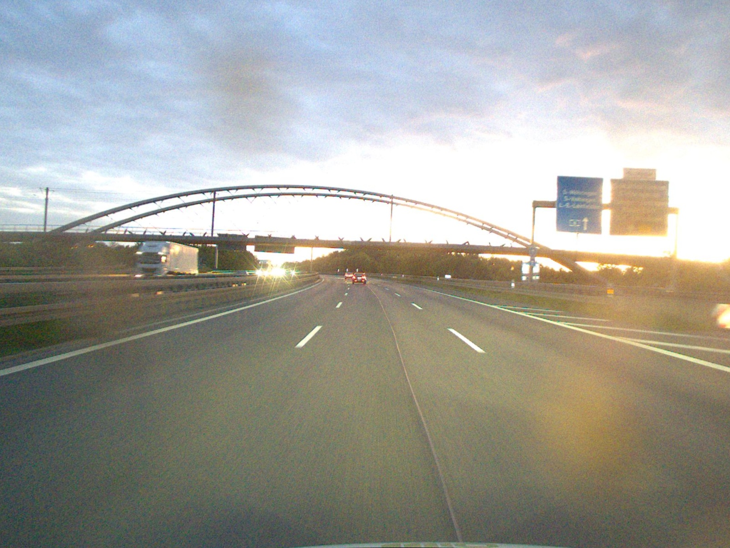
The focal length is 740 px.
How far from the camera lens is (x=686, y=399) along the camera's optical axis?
889 centimetres

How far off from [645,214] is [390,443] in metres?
61.2

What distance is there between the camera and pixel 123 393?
9.50 meters

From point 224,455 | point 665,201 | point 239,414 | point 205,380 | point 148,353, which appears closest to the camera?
point 224,455

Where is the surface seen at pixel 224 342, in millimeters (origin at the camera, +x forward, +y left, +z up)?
(16301, 3070, -1421)

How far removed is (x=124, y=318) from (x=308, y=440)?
690 inches

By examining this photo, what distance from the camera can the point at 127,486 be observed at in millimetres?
5415

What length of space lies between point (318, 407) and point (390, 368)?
11.8 feet

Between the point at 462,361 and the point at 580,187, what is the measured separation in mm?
53522

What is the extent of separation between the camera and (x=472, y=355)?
14.0 metres

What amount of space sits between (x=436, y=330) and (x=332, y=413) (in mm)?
12084

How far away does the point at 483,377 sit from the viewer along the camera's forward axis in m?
10.9

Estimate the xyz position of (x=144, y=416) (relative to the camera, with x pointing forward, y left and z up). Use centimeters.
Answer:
(802, 236, -145)

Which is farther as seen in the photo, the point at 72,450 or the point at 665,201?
the point at 665,201

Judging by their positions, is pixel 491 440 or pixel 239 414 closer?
pixel 491 440

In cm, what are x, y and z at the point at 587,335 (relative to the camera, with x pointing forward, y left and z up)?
(1872, -572, -151)

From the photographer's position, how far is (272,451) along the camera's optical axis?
6448mm

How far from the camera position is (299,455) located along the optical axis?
6.30 metres

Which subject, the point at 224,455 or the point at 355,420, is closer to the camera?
the point at 224,455

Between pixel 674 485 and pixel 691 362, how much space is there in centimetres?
834

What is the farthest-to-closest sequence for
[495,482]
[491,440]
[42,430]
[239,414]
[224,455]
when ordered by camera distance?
[239,414] > [42,430] > [491,440] > [224,455] > [495,482]

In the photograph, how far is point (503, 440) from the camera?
6.78 m

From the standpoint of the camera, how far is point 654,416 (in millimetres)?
8031
